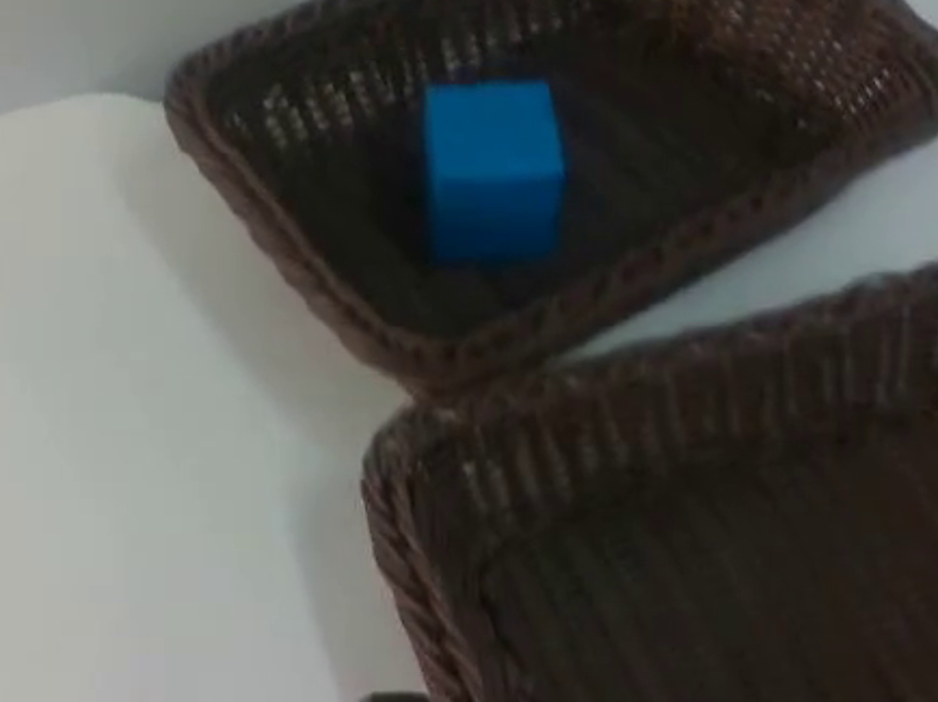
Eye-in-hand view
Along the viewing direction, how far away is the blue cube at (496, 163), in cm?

Approx. 50 centimetres

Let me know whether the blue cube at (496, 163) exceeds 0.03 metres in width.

Yes

